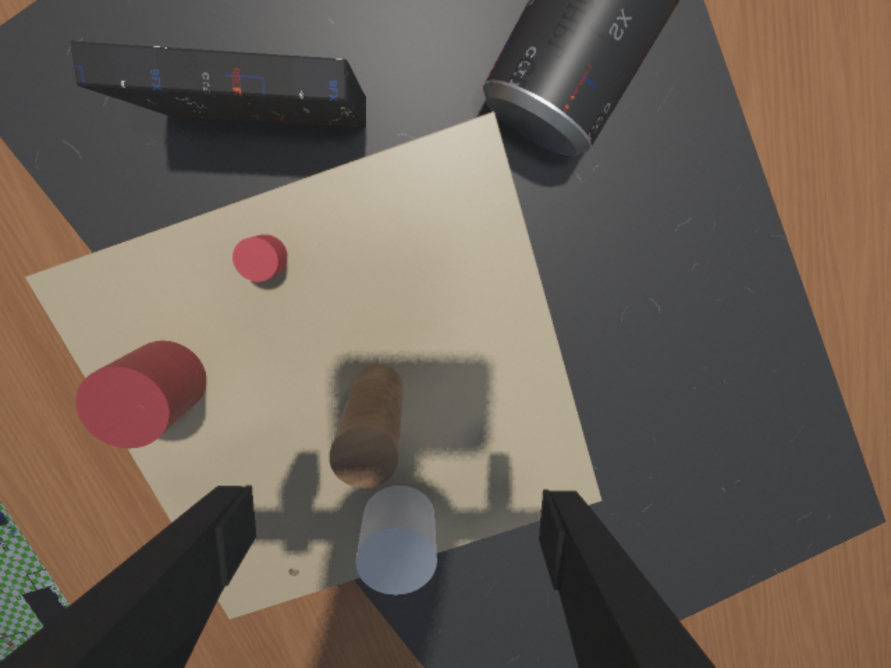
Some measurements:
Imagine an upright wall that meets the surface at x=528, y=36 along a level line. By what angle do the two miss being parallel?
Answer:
38 degrees.
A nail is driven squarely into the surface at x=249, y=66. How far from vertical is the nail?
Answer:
0 degrees.
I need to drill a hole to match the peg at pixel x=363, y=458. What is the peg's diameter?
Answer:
1 in.
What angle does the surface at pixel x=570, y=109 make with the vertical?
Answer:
77 degrees.
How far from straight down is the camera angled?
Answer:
16 degrees.
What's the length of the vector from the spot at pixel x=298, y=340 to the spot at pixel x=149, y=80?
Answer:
4 in.
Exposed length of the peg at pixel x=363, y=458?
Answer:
2 in.
